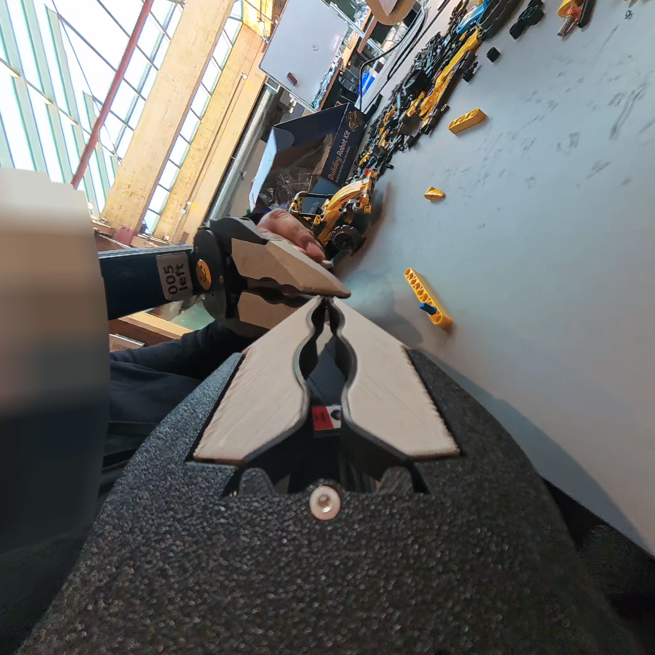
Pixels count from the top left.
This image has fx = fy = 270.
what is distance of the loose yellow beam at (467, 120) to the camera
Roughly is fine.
Estimated at 23 centimeters.

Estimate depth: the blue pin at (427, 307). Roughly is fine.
Looks like 17 centimeters.

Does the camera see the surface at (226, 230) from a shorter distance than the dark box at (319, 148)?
yep

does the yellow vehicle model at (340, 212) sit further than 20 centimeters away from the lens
yep

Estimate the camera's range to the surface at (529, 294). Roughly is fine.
Roughly 13 centimeters.

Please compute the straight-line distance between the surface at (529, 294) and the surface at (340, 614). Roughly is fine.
Around 14 centimeters, point to point.

